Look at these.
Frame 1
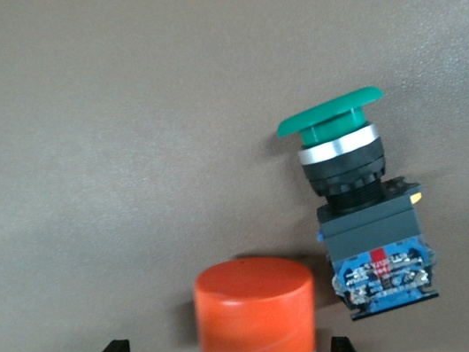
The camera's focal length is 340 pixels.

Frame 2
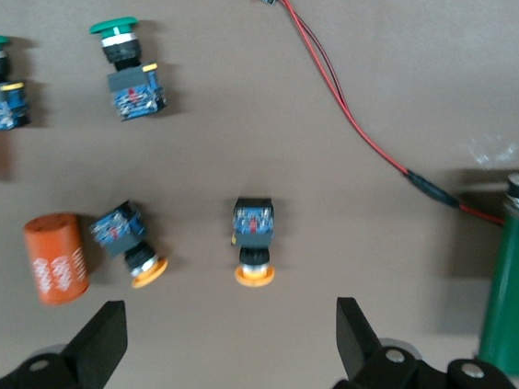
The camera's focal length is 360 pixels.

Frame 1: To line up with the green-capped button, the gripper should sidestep right.
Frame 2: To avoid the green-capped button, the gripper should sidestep right.
